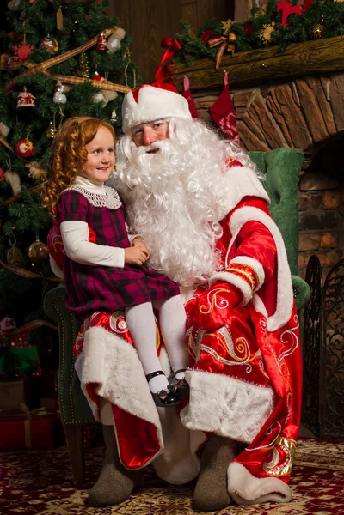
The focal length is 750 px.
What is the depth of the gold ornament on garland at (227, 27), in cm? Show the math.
Opposite edges: (227, 19), (227, 35)
Actual size ~ 8.0 cm
Size in the image = 35 - 19 = 16 px
Depth = focal length * actual size / size in the image = 750 * 8.0 / 16 = 375.0 cm
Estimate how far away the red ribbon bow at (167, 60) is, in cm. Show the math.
Opposite edges: (172, 38), (163, 83)
Actual size ~ 24.9 cm
Size in the image = sqrt((172 - 163)**2 + (83 - 38)**2) = 46 px
Depth = focal length * actual size / size in the image = 750 * 24.9 / 46 = 406.0 cm
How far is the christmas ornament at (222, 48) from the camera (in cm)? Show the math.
Opposite edges: (210, 39), (218, 70)
Actual size ~ 17.1 cm
Size in the image = sqrt((218 - 210)**2 + (70 - 39)**2) = 32 px
Depth = focal length * actual size / size in the image = 750 * 17.1 / 32 = 400.8 cm
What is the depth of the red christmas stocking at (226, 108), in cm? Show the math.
Opposite edges: (224, 72), (238, 144)
Actual size ~ 39.0 cm
Size in the image = sqrt((238 - 224)**2 + (144 - 72)**2) = 73 px
Depth = focal length * actual size / size in the image = 750 * 39.0 / 73 = 400.7 cm
